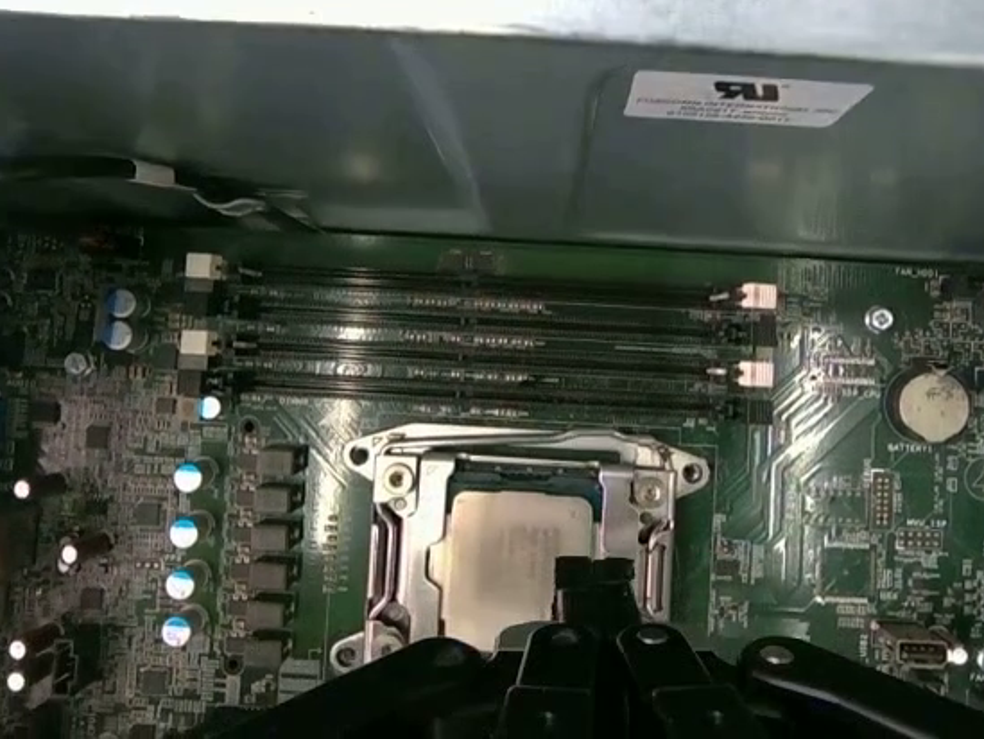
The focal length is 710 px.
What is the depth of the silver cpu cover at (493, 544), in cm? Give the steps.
Actual size: about 8.2 cm
Edges: (371, 540), (671, 552)
Size in pixels = sqrt((671 - 371)^2 + (552 - 540)^2) = 300 px
Depth = focal length * actual size / size in pixels = 710 * 8.2 / 300 = 19.4 cm
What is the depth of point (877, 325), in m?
0.202
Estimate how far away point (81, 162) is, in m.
0.149
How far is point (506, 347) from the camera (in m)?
0.202
